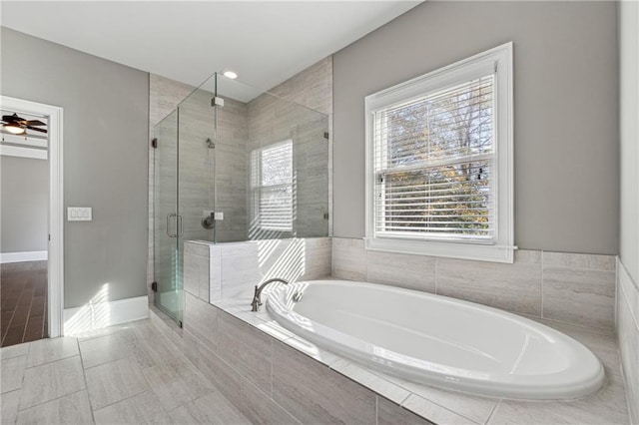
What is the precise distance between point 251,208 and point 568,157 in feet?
6.85

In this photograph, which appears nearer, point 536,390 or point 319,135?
point 536,390

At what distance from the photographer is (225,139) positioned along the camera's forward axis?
2.32 m

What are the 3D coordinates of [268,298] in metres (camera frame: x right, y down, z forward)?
(-0.32, 0.53, 1.84)

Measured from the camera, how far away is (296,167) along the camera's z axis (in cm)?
276

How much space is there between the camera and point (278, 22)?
235 cm

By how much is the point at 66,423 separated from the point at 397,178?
2455mm

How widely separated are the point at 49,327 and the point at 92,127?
183cm

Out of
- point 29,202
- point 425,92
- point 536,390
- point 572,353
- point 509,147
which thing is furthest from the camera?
point 29,202

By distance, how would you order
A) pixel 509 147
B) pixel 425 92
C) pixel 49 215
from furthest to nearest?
pixel 49 215 → pixel 425 92 → pixel 509 147

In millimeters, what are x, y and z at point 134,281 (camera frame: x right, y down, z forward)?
(-1882, 705, 3027)

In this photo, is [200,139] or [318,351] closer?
[318,351]

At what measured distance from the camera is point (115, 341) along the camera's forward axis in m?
2.49

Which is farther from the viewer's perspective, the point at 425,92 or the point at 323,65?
the point at 323,65

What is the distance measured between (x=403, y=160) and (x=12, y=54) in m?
3.27

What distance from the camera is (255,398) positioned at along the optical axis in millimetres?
1485

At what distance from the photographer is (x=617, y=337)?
1.33m

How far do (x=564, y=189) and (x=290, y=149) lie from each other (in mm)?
2016

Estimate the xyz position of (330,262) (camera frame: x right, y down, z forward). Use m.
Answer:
(0.11, 0.47, 2.79)

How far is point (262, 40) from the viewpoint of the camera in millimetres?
2584

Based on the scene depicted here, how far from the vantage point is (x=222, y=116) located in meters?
2.26

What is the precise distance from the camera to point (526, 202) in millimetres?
1677

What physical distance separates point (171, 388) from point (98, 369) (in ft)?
2.15
